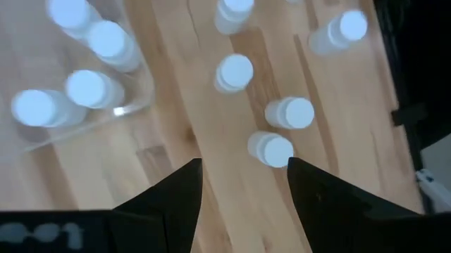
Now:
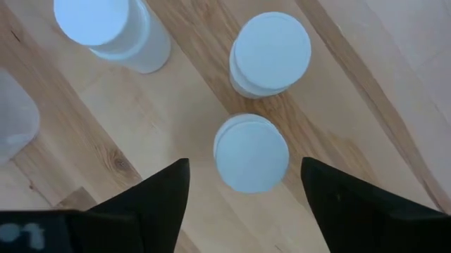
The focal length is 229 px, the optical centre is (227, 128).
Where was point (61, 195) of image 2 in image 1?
[149, 144]
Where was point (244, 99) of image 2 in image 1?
[267, 124]
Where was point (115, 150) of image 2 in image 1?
[190, 129]
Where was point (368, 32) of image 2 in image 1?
[334, 113]
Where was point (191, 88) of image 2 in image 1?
[243, 110]
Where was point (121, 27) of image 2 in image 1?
[246, 83]
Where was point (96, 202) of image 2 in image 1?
[168, 155]
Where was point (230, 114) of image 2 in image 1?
[258, 129]
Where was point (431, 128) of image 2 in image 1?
[348, 168]
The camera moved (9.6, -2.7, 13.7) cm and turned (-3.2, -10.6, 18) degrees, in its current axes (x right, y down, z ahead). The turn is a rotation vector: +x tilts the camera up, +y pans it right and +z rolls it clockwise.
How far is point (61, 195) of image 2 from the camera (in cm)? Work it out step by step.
Same point in image 1: (149, 144)
Lens distortion: small
With the camera's turn undone = (149, 144) rotated by (3.2, 10.6, -18) degrees = (200, 147)
Disparity in x = 200 - 61 = 139 px
Pixels from centre = 200 - 227 = -27 px
Depth = (focal length * move right - pixels from centre * move ahead) / disparity = (229 * 9.6 - (-27) * 13.7) / 139 = (2198.4 - (-369.9)) / 139 = 2568.3 / 139 = 18.5 cm
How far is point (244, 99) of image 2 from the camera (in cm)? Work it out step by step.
Same point in image 1: (267, 124)
Lens distortion: small
With the camera's turn undone = (267, 124) rotated by (3.2, 10.6, -18) degrees = (307, 91)
Disparity in x = 307 - 244 = 63 px
Pixels from centre = 307 - 227 = 80 px
Depth = (focal length * move right - pixels from centre * move ahead) / disparity = (229 * 9.6 - 80 * 13.7) / 63 = (2198.4 - 1096) / 63 = 1102.4 / 63 = 17.5 cm
